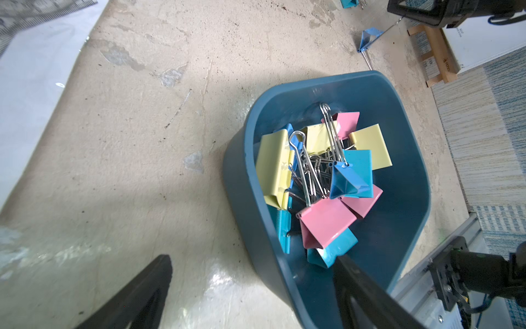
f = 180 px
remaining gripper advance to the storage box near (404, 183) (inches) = 5
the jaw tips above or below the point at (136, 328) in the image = above
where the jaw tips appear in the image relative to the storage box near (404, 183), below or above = below
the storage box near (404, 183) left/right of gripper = right
